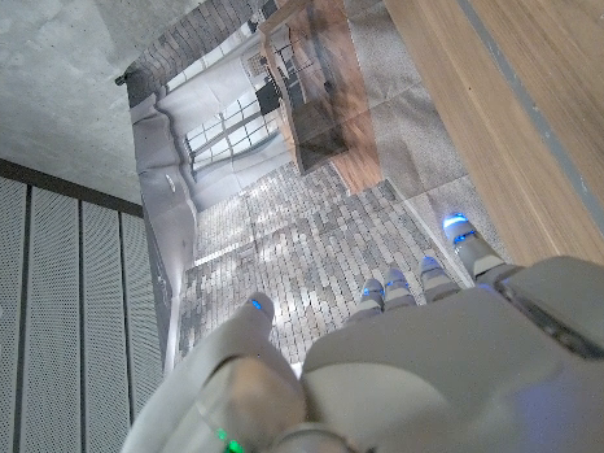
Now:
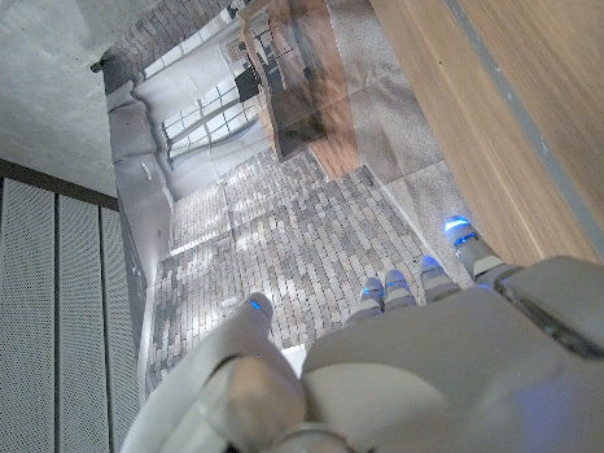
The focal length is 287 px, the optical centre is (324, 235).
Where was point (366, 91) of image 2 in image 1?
[387, 105]
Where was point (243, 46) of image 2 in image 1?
[264, 60]
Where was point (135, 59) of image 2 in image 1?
[158, 72]
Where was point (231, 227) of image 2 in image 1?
[254, 239]
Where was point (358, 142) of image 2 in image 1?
[379, 156]
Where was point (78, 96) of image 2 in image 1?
[102, 108]
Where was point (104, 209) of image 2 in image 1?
[124, 215]
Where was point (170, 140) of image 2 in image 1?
[193, 153]
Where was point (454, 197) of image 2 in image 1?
[477, 213]
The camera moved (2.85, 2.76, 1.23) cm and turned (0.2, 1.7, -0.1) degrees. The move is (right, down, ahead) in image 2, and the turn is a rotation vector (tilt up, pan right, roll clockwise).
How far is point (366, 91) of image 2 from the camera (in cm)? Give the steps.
In image 1: (387, 105)
Lens distortion: small, but non-square pixels can throw off triangulation
Depth by eye ≈ 61.8 cm
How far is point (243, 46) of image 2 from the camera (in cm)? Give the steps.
In image 1: (264, 60)
Lens distortion: small, but non-square pixels can throw off triangulation
Depth by eye ≈ 72.9 cm
